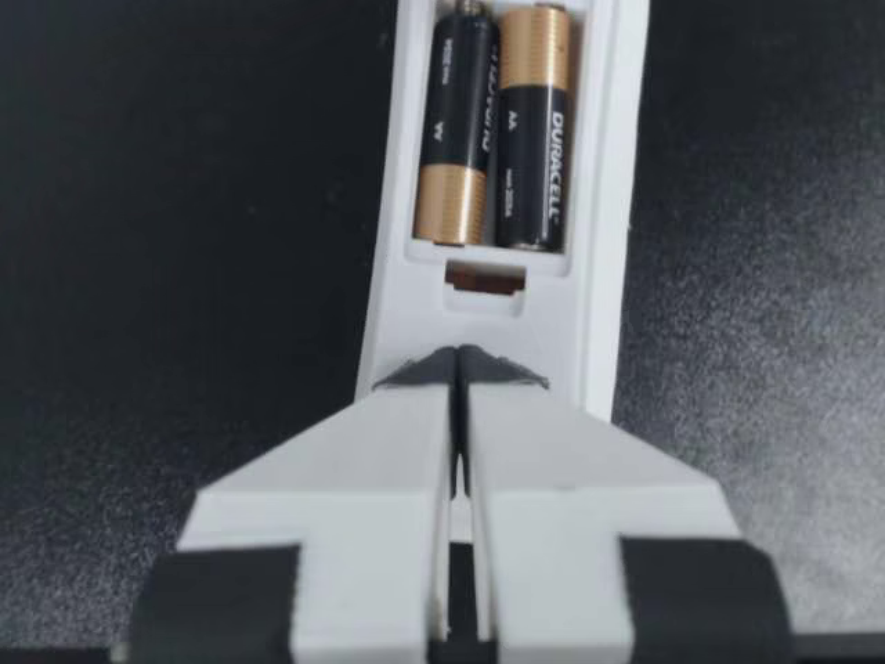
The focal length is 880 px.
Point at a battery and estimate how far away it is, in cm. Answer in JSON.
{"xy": [462, 89], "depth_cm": 16.5}
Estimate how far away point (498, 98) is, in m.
0.17
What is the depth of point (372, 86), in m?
0.19
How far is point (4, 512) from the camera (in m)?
0.18
